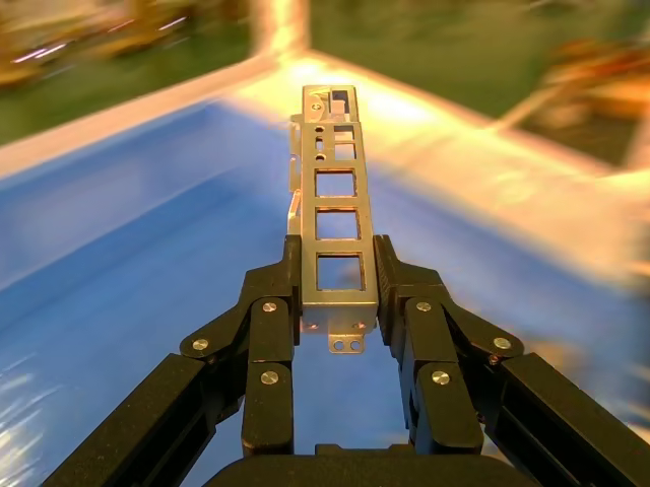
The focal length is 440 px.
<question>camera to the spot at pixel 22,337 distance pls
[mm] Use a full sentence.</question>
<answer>The distance between the lens and the spot at pixel 22,337 is 280 mm.</answer>
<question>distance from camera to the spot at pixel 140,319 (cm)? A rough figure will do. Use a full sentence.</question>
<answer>Along the camera's viewing axis, the spot at pixel 140,319 is 30 cm out.</answer>
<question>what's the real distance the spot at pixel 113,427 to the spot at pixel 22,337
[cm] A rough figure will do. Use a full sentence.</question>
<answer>The distance of the spot at pixel 113,427 from the spot at pixel 22,337 is about 26 cm.</answer>
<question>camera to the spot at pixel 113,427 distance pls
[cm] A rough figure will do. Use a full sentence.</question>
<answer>In this image, the depth of the spot at pixel 113,427 is roughly 8 cm.</answer>
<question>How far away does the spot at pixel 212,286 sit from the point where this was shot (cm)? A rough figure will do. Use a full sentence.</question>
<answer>Looking through the camera, the spot at pixel 212,286 is about 32 cm away.</answer>
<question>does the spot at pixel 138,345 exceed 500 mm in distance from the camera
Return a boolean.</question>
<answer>False</answer>
